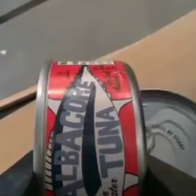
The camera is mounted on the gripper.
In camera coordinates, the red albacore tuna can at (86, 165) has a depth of 3.3 inches.
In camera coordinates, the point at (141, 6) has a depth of 61.8 inches.
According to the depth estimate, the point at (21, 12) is 73.6 inches from the camera.
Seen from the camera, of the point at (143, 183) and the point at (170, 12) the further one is the point at (170, 12).
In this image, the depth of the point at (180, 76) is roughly 9.0 inches.
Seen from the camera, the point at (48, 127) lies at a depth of 3.4 inches.
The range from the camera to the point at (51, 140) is 3.3 inches.
